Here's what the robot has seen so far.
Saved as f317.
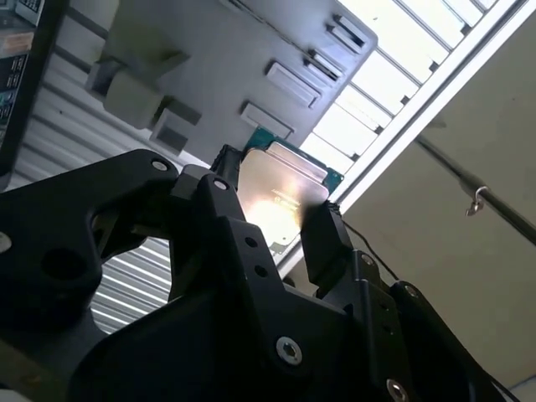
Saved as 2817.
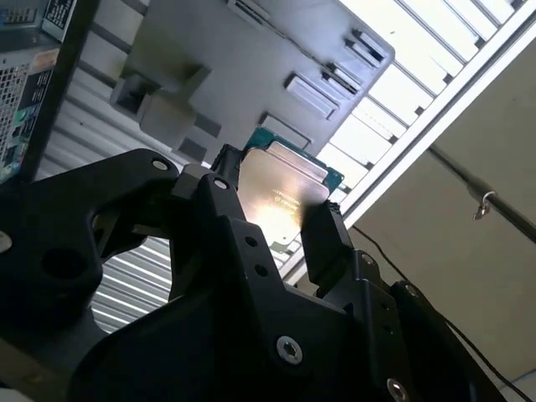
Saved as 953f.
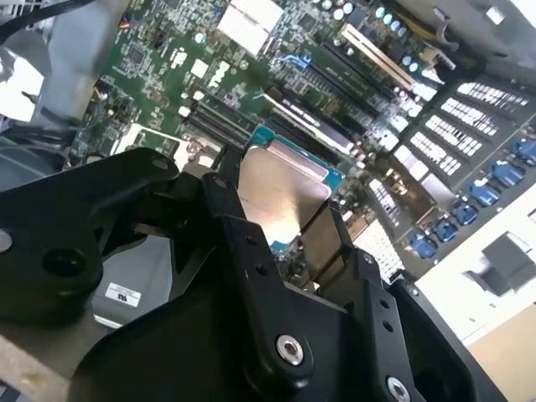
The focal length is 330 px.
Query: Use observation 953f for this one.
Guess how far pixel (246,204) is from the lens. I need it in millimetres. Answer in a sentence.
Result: The range from the camera to pixel (246,204) is 146 mm.
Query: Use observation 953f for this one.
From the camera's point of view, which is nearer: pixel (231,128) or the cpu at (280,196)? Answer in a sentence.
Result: When pixel (231,128) and the cpu at (280,196) are compared by distance to the camera, the closer is the cpu at (280,196).
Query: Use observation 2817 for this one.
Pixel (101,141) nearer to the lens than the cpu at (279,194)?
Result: No.
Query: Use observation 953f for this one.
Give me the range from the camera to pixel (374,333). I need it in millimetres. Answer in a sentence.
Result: The distance from the camera to pixel (374,333) is 78 mm.
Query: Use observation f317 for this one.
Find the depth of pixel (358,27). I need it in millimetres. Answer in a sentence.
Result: Pixel (358,27) has a depth from the camera of 289 mm.
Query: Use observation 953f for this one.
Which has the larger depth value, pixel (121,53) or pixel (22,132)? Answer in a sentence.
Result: Of pixel (121,53) and pixel (22,132), the one farther from the camera is pixel (22,132).
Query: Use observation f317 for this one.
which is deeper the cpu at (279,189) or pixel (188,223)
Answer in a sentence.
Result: Given the cpu at (279,189) and pixel (188,223), the farther one from the lens is the cpu at (279,189).
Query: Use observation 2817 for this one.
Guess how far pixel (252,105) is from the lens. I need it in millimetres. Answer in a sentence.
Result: The z-distance from the camera to pixel (252,105) is 345 mm.
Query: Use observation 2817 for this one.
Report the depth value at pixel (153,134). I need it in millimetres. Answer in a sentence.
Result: By my estimate, pixel (153,134) is 215 mm from the camera.
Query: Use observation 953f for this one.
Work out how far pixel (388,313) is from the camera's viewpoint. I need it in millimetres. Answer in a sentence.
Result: Seen from the camera, pixel (388,313) lies at a depth of 88 mm.
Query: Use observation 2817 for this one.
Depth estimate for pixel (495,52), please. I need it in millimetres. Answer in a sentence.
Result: By my estimate, pixel (495,52) is 328 mm from the camera.
